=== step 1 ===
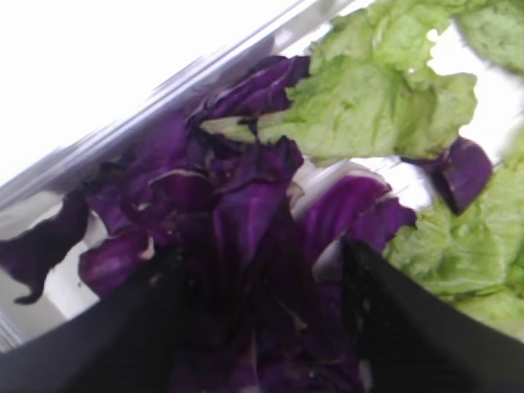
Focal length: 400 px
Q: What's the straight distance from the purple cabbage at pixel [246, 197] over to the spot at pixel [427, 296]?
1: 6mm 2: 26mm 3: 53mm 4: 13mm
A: 3
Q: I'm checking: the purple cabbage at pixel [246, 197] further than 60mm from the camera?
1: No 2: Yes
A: 2
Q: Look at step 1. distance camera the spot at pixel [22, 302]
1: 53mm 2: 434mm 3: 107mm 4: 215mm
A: 3
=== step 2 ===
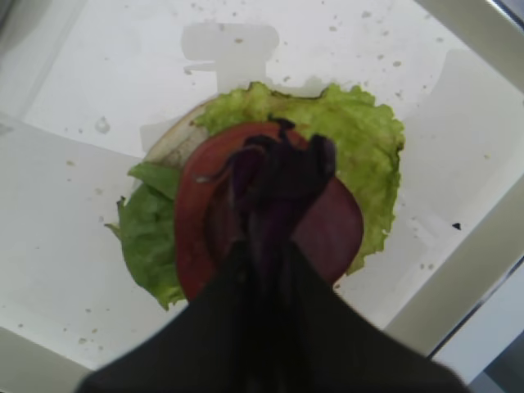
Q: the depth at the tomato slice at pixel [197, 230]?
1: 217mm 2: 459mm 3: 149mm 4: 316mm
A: 3
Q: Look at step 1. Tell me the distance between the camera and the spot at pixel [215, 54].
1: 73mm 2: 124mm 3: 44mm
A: 2
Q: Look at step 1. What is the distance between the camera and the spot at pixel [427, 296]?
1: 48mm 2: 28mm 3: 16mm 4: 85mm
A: 4
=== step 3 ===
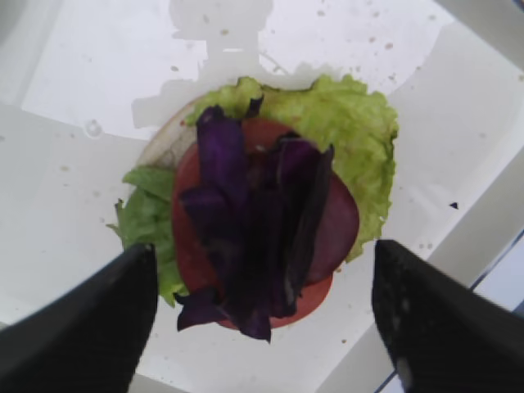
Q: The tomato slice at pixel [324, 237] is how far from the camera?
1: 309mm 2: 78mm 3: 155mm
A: 3
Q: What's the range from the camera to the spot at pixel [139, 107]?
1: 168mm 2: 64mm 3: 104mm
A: 1
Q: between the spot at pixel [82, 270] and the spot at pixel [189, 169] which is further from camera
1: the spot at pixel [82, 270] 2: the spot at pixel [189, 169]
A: 1
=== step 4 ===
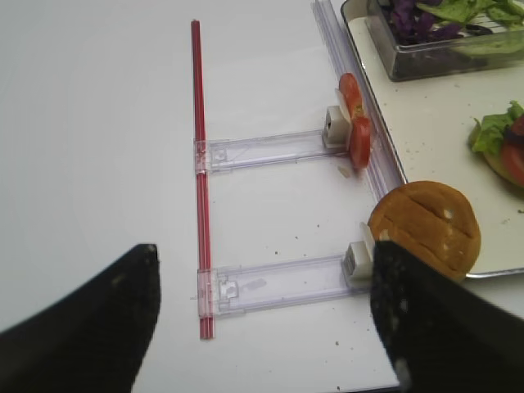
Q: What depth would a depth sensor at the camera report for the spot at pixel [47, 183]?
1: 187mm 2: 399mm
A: 2
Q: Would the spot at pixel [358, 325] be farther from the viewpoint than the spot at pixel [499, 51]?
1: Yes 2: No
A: 2
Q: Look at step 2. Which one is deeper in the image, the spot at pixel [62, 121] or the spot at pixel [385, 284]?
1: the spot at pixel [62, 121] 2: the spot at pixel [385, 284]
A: 2
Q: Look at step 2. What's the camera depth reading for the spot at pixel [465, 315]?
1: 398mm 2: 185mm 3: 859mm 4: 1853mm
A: 2
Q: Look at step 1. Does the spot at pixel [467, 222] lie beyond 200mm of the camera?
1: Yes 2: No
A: 2
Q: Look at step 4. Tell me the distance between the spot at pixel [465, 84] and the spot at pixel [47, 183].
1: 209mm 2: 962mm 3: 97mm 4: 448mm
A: 4
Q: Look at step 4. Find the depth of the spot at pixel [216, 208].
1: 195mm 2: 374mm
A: 2
